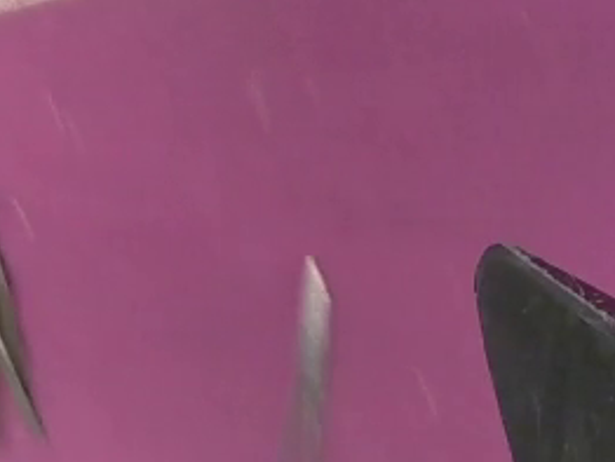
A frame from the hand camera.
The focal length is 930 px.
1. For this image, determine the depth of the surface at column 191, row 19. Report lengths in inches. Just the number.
11.7
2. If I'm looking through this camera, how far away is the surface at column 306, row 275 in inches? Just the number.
13.0
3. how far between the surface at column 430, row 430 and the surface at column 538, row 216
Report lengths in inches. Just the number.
3.8
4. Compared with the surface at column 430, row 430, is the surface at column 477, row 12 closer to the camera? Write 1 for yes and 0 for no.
1
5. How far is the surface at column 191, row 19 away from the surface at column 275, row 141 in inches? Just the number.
1.9
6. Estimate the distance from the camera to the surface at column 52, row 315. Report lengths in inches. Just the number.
14.5
